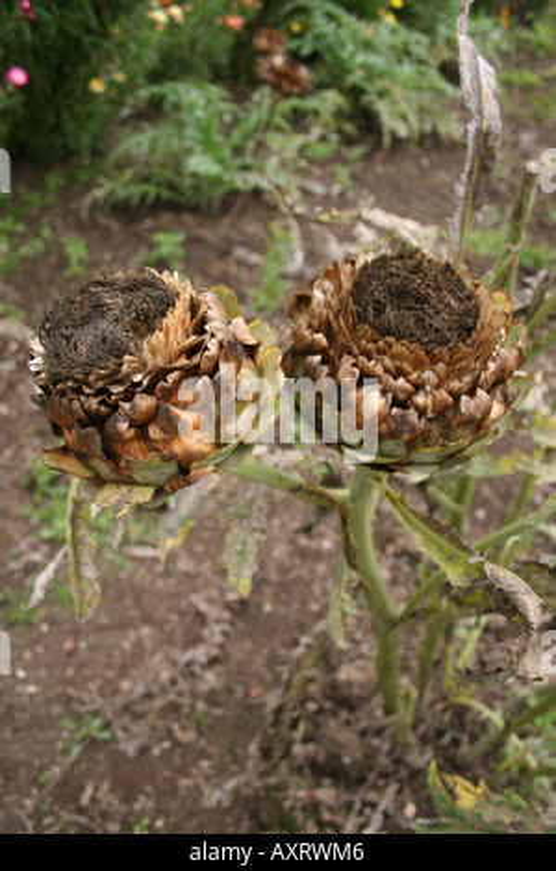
How far is the thick green stem seen at [377, 601] to the serrated leaf seen at [82, 555]?
[A] 25.5cm
[B] 55.9cm
[C] 37.8cm
[D] 17.3cm
D
Which has the larger depth value, the serrated leaf seen at [82, 555] or the thick green stem seen at [377, 601]?
[A] the thick green stem
[B] the serrated leaf
A
